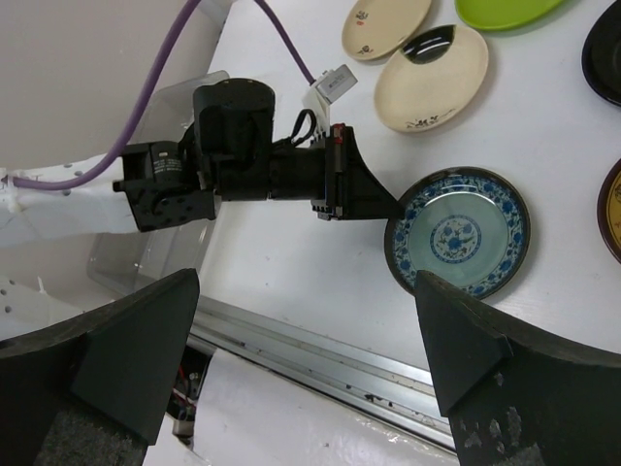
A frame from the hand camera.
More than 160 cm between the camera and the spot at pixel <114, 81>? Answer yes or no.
no

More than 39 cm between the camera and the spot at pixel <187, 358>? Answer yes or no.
yes

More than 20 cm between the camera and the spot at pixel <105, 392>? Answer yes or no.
no

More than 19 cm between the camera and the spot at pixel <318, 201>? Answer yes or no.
yes

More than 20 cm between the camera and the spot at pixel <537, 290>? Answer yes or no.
yes

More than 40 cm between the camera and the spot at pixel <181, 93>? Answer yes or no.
yes

